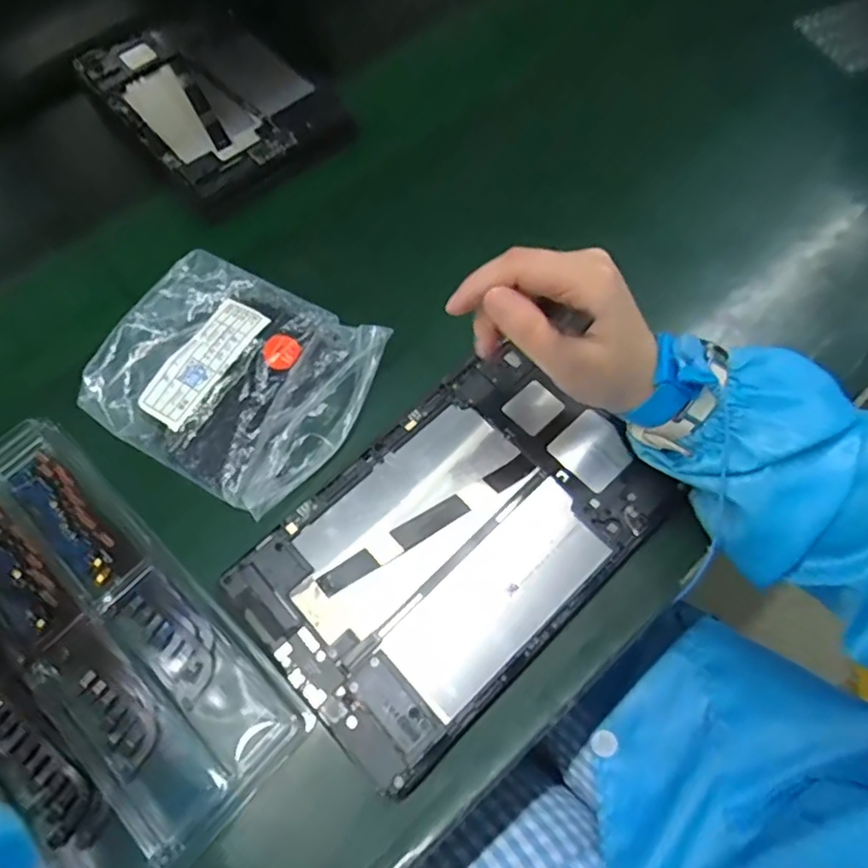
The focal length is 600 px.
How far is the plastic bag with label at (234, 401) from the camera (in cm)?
39.3
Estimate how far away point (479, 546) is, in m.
0.33
